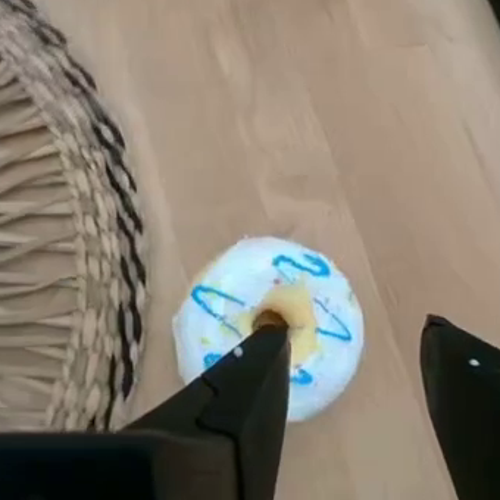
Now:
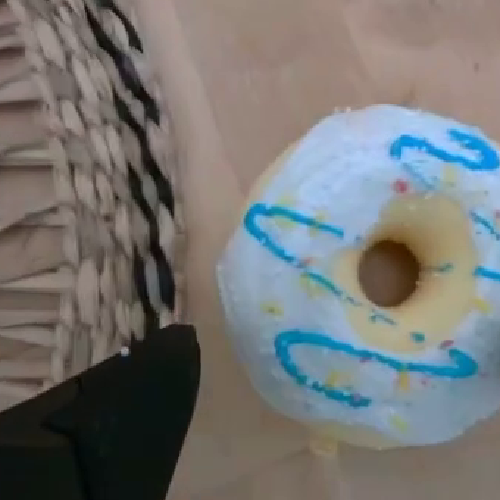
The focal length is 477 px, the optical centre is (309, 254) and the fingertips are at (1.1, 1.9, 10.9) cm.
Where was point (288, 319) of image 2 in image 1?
[213, 347]
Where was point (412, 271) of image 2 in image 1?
[284, 327]
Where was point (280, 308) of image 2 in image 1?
[208, 340]
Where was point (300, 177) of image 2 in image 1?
[222, 272]
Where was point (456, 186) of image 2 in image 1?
[306, 283]
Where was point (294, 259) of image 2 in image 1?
[218, 316]
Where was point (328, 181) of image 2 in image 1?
[237, 276]
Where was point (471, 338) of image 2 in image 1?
[311, 364]
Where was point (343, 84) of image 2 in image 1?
[253, 219]
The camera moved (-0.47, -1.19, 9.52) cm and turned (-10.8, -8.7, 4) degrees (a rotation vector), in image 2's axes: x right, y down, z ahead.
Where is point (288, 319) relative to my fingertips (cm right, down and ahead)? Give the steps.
Same point in image 1: (213, 347)
Lens distortion: small
With the camera's turn undone = (213, 347) rotated by (10.8, 8.7, -4) degrees = (291, 259)
Shift in y = 259 - 319 = -60 px
Pixels from centre = 259 - 254 = 5 px
Depth = (focal length * move down - pixels from centre * move ahead) / shift = (477 * (-1.19) - 5 * 9.52) / (-60) = (-567.63 - 47.6) / (-60) = -615.23 / (-60) = 10.3 cm
Right of the camera = (x - centre x) * depth / focal length = (288 - 309) * 10.3 / 477 = -0.5 cm
Down from the camera = (y - centre y) * depth / focal length = (319 - 254) * 10.3 / 477 = 1.4 cm
From the fingertips = (right, down, depth) - fingertips = (-0.5, 1.4, 10.3) - (1.1, 1.9, 10.9) = (-1.6, -0.5, -0.6) cm
Would closing now pinch that exact spot? yes
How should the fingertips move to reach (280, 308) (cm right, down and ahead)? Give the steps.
Same point in image 1: (208, 340)
Lens distortion: small
With the camera's turn undone = (208, 340) rotated by (10.8, 8.7, -4) degrees = (286, 252)
Shift in y = 252 - 308 = -56 px
Pixels from centre = 252 - 254 = -2 px
Depth = (focal length * move down - pixels from centre * move ahead) / shift = (477 * (-1.19) - (-2) * 9.52) / (-56) = (-567.63 - (-19.04)) / (-56) = -548.59 / (-56) = 9.8 cm
Right of the camera = (x - centre x) * depth / focal length = (280 - 309) * 9.8 / 477 = -0.6 cm
Down from the camera = (y - centre y) * depth / focal length = (308 - 254) * 9.8 / 477 = 1.1 cm
From the fingertips = (right, down, depth) - fingertips = (-0.6, 1.1, 9.8) - (1.1, 1.9, 10.9) = (-1.7, -0.8, -1.1) cm
Would closing now pinch that exact spot? maybe
